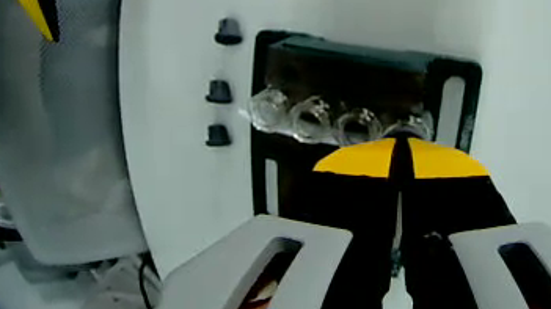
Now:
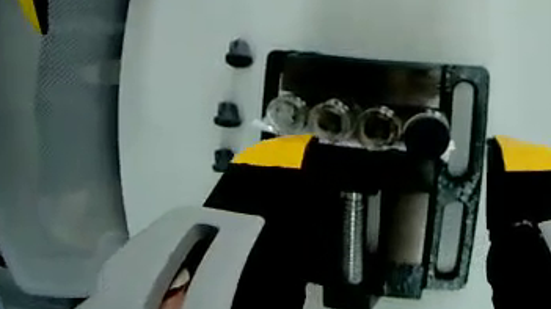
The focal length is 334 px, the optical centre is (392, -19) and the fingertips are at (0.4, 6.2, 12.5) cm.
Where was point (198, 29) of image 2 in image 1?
[190, 3]
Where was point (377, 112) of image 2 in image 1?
[356, 117]
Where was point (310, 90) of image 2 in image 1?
[291, 85]
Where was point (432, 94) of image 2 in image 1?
[415, 96]
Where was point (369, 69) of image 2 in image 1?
[352, 67]
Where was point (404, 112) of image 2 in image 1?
[385, 114]
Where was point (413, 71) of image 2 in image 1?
[398, 71]
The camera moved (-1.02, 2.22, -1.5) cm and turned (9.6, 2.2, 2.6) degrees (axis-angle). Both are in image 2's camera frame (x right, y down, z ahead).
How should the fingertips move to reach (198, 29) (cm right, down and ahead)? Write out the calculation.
In image 1: (190, 3)
Lens distortion: large, but it has little effect on this depth
With the camera's turn undone = (190, 3) rotated by (-9.6, -2.2, -2.6) degrees = (169, 72)
Disparity in y = 72 - 29 = 43 px
Pixels from centre = 72 - (-19) = 91 px
Depth = (focal length · move down - pixels from centre · move ahead) / disparity = (334 · 2.22 - 91 · (-1.5)) / 43 = (741.48 - (-136.5)) / 43 = 877.98 / 43 = 20.4 cm
Right of the camera ≈ -13.6 cm
Down from the camera ≈ 3.4 cm
From the fingertips = (right, down, depth) - fingertips = (-13.6, 3.4, 20.4) - (0.4, 6.2, 12.5) = (-14.0, -2.8, 7.9) cm
Between the fingers? no
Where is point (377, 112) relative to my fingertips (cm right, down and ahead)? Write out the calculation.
In image 1: (356, 117)
Lens distortion: small
With the camera's turn undone = (356, 117) rotated by (-9.6, -2.2, -2.6) degrees = (347, 191)
Disparity in y = 191 - 112 = 79 px
Pixels from centre = 191 - (-19) = 210 px
Depth = (focal length · move down - pixels from centre · move ahead) / disparity = (334 · 2.22 - 210 · (-1.5)) / 79 = (741.48 - (-315)) / 79 = 1056.48 / 79 = 13.4 cm
Right of the camera ≈ -0.6 cm
Down from the camera ≈ 5.6 cm
From the fingertips = (right, down, depth) - fingertips = (-0.6, 5.6, 13.4) - (0.4, 6.2, 12.5) = (-1.0, -0.6, 0.9) cm
Between the fingers? maybe
